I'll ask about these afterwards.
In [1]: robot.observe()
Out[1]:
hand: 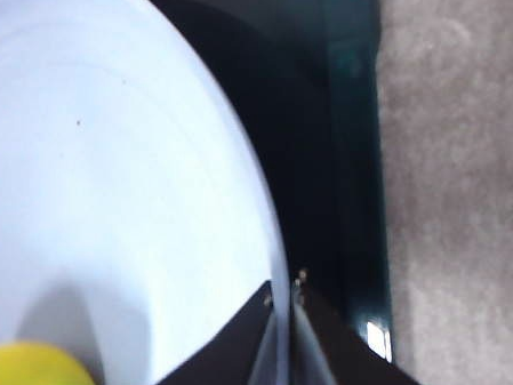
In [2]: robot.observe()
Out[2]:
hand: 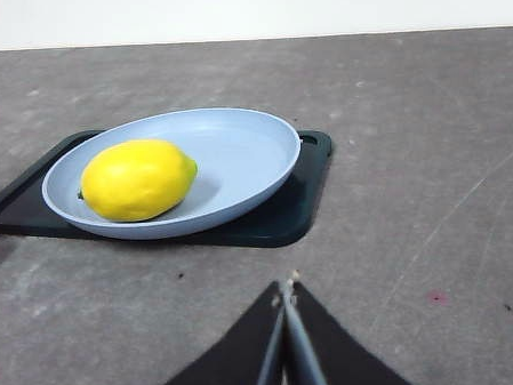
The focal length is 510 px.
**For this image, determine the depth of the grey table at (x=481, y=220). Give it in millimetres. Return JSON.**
{"result_mm": 345}

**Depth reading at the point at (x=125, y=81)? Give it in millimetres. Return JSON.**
{"result_mm": 686}

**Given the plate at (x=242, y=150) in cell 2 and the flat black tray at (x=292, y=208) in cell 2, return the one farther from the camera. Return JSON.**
{"result": "plate"}

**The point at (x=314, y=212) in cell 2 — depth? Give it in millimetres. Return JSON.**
{"result_mm": 382}

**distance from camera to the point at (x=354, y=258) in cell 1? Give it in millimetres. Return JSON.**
{"result_mm": 140}

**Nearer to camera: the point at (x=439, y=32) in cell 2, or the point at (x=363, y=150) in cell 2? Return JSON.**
{"result": "point at (x=363, y=150) in cell 2"}

